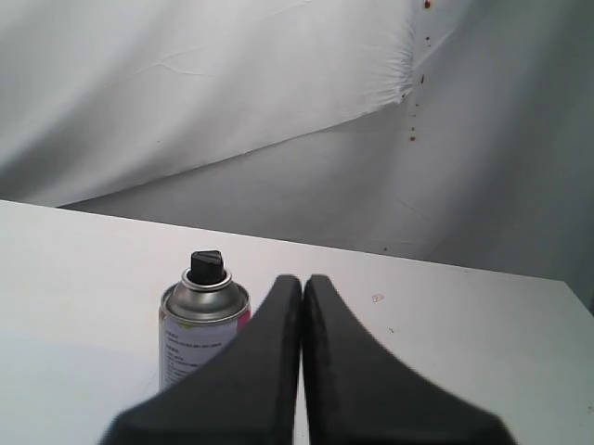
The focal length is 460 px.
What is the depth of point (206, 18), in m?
0.90
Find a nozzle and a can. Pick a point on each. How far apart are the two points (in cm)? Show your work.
Nozzle: at (205, 263), depth ≈ 28.8 cm
Can: at (201, 337), depth ≈ 28.2 cm
Offset in the image plane ≈ 4.5 cm
Depth offset = 28.8 - 28.2 = 0.6 cm
Straight-line distance = sqrt(offset in the image plane^2 + depth offset^2) = sqrt(4.5^2 + 0.6^2) = 4.5 cm
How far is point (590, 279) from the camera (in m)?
1.05
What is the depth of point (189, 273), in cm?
29.3
